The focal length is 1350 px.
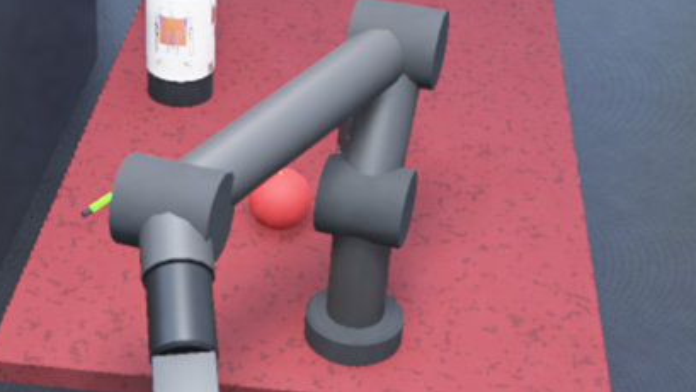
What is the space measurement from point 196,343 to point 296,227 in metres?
0.554

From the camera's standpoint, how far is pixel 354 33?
4.147ft

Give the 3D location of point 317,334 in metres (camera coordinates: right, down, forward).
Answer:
(-0.031, 0.138, 1.345)

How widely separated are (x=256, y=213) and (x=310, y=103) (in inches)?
14.18

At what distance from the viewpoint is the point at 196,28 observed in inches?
67.28

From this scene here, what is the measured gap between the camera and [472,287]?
1.480 m

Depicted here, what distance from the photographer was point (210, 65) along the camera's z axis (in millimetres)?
1759

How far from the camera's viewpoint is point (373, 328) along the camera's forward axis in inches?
53.14

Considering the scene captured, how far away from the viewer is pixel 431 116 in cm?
179.1

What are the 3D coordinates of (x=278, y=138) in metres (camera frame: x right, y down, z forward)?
(-0.059, -0.048, 1.150)

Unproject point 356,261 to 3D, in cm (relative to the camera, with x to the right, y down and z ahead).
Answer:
(0.8, 6.3, 130.3)

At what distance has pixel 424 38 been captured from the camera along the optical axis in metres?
1.253

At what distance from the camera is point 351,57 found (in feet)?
4.020

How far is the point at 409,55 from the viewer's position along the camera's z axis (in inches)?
49.50

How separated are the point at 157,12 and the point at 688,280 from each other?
1344 millimetres
